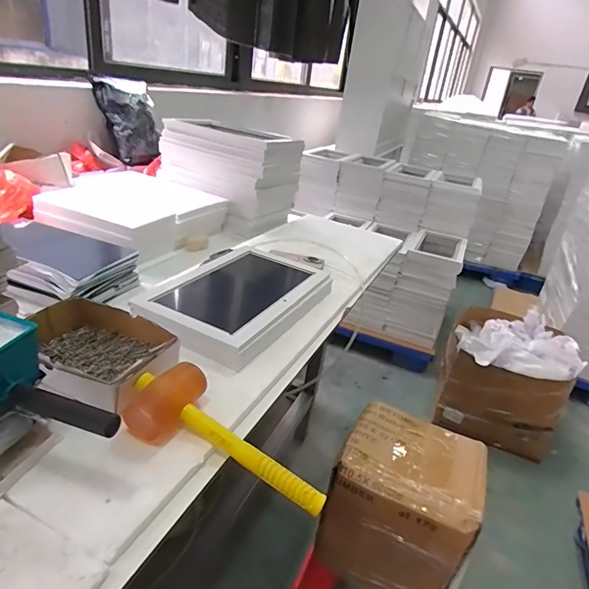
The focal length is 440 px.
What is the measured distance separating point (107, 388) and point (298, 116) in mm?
2515

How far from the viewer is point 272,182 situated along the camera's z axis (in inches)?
56.49

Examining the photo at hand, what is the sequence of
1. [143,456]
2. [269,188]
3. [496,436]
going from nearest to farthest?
[143,456] < [269,188] < [496,436]

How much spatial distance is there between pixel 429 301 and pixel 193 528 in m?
1.505

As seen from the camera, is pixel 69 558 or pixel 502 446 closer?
pixel 69 558

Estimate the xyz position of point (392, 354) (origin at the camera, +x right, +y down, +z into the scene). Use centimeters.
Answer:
(51.6, 31.6, 228.1)

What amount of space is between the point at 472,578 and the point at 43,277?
1.510m

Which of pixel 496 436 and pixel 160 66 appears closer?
pixel 496 436

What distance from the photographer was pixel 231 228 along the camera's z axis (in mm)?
1419

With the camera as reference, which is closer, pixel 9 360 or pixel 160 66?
pixel 9 360

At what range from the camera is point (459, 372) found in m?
1.799

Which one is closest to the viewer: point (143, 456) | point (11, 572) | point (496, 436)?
point (11, 572)

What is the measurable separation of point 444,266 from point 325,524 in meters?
1.469

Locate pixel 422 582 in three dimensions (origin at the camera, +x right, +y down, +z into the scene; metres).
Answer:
(0.255, 0.575, 0.870)

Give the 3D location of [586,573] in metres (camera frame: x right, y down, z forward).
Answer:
(0.883, 0.842, 1.316)

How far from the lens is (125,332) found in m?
0.798

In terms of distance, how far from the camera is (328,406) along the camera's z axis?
6.886ft

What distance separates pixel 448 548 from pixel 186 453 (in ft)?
1.768

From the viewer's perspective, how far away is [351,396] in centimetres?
211.0

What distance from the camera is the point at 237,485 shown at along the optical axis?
1.254 meters

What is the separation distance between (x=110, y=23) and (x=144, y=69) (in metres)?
0.326

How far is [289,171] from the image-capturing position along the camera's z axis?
5.019 feet

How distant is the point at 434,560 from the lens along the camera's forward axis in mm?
831
